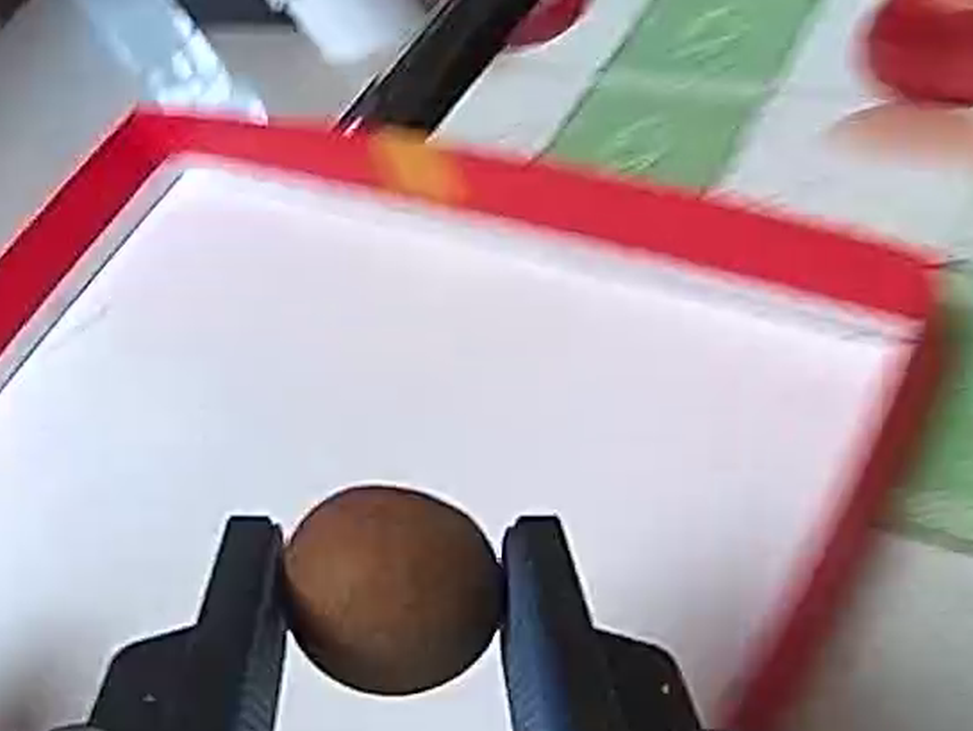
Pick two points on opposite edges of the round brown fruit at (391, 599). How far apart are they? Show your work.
Physical size ≈ 2.2 cm
Opposite edges: (391, 487), (391, 694)
Size in the image = 694 − 487 = 207 px
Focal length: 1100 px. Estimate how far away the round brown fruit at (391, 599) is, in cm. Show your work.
Depth = focal length × physical size / size in the image = 1100 × 2.2 / 207 = 11.7 cm
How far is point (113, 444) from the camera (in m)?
0.29
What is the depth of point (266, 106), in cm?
209.3
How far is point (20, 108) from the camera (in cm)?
285.9
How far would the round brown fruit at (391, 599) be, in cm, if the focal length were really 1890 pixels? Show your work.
Depth = focal length × physical size / size in the image = 1890 × 2.2 / 207 = 20.1 cm
